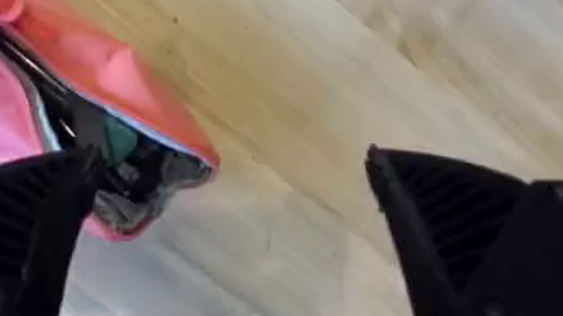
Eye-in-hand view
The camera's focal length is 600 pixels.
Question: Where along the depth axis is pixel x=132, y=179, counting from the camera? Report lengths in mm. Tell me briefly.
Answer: Approximately 376 mm.

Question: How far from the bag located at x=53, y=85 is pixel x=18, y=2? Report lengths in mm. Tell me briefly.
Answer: About 53 mm.

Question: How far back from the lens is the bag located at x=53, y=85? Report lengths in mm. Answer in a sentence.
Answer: I'd estimate 340 mm.

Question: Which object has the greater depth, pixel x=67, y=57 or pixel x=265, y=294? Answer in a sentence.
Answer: Pixel x=265, y=294 is farther.

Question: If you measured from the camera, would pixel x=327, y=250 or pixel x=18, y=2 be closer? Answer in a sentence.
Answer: It looks like pixel x=18, y=2 is nearer.

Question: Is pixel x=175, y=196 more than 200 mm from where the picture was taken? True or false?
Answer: true

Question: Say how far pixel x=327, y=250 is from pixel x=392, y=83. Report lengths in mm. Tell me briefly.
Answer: 140 mm or so.

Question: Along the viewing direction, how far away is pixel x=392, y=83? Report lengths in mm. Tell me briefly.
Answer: 478 mm or so.

